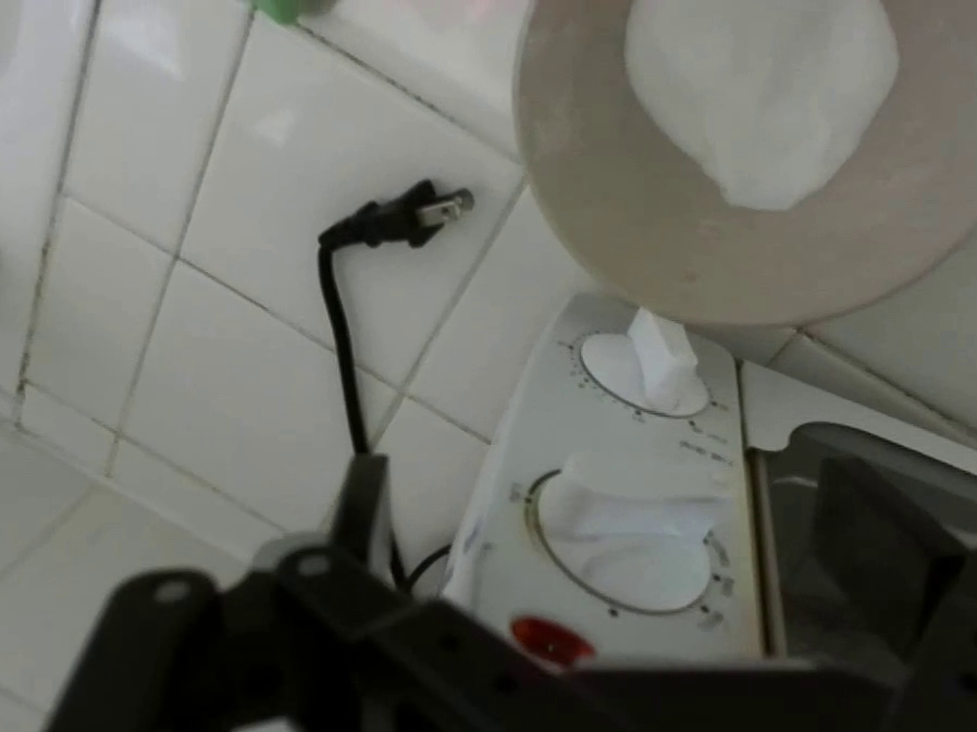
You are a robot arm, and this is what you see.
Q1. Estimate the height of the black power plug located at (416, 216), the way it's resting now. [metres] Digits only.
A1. 0.023

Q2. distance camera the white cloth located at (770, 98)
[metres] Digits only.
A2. 0.236

